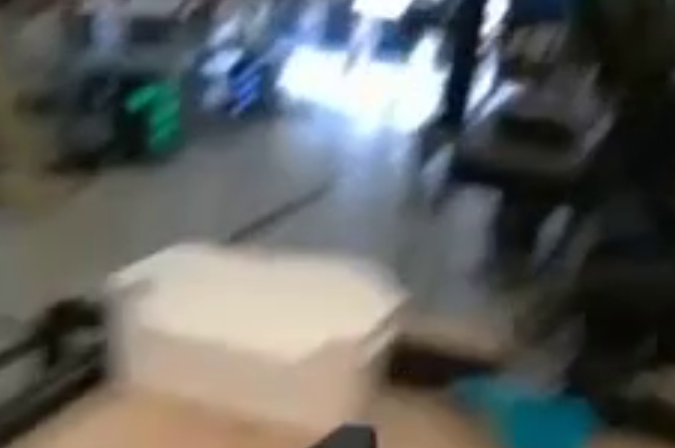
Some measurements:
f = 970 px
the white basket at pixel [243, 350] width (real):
7.9 in
